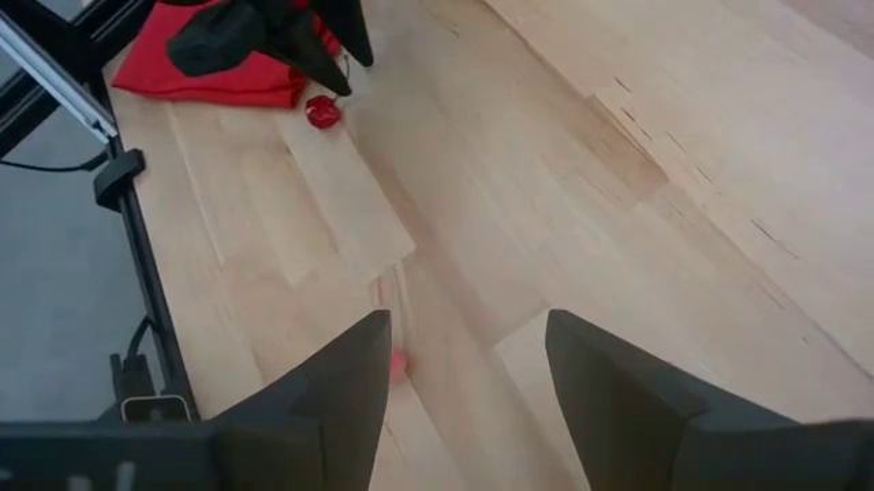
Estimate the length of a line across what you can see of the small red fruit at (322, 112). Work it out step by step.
Real size ≈ 2.5 cm
Edge pixels: (315, 97), (330, 127)
Size in pixels = √((330 - 315)² + (127 - 97)²) = 34 px
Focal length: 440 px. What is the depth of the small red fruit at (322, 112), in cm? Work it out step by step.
Depth = focal length · real size / size in pixels = 440 · 2.5 / 34 = 32.4 cm
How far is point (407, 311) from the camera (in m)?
0.275
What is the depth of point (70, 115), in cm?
52.1
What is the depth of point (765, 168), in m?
0.227
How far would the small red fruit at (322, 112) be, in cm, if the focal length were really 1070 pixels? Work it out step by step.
Depth = focal length · real size / size in pixels = 1070 · 2.5 / 34 = 78.7 cm
